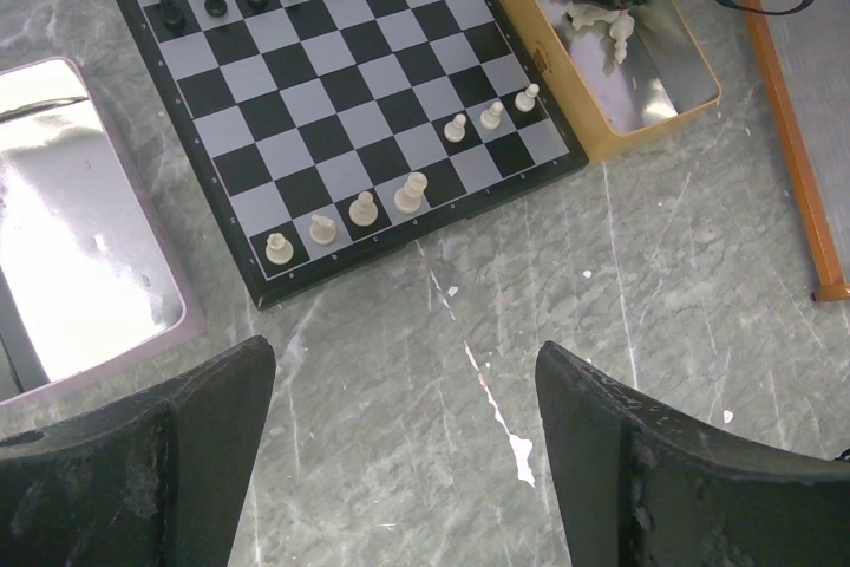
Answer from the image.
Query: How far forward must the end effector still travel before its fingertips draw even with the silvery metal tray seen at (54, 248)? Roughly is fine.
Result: The approach-axis offset between the TCP and the silvery metal tray seen at (54, 248) is 15 cm.
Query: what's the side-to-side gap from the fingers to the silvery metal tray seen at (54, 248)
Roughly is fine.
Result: The lateral offset of the silvery metal tray seen at (54, 248) from the gripper fingertips is 24 cm to the left.
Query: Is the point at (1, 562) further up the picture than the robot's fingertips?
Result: No.
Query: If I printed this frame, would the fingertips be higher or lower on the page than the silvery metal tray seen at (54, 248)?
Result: In the frame, the fingertips appear lower than the silvery metal tray seen at (54, 248).
